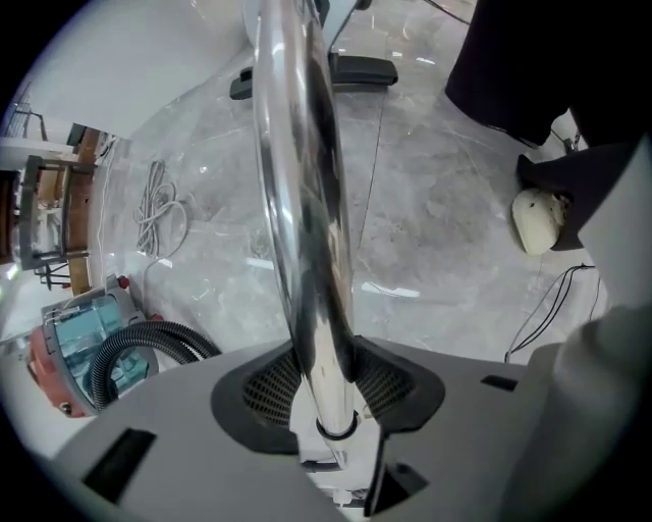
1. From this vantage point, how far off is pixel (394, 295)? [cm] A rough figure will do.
Looking through the camera, pixel (394, 295) is about 21 centimetres away.
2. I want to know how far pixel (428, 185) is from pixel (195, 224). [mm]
In the real scene, pixel (428, 185) and pixel (195, 224) are separated by 406 millimetres, point to point.
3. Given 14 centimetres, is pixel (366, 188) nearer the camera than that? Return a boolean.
false
